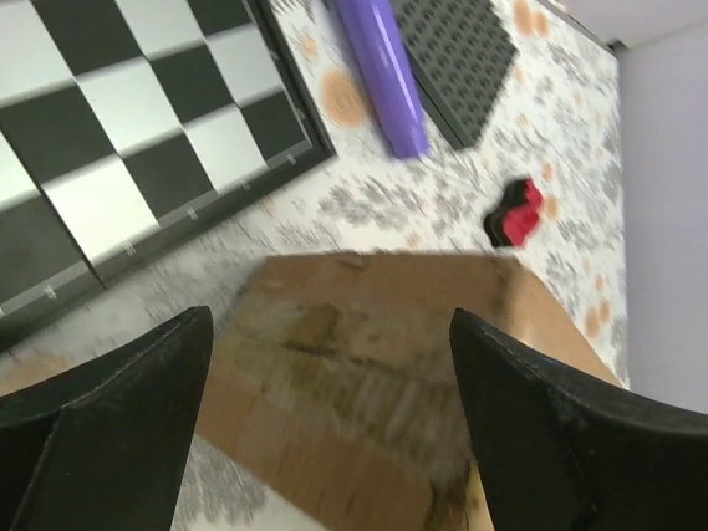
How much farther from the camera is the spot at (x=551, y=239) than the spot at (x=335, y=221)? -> It's 20.2 cm farther away.
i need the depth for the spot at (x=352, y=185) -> That's 34.0 cm.
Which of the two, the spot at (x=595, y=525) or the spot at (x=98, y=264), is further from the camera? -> The spot at (x=98, y=264) is the farther one.
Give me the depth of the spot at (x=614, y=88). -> I'd estimate 67.0 cm.
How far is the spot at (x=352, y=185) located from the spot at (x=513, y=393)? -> approx 25.6 cm
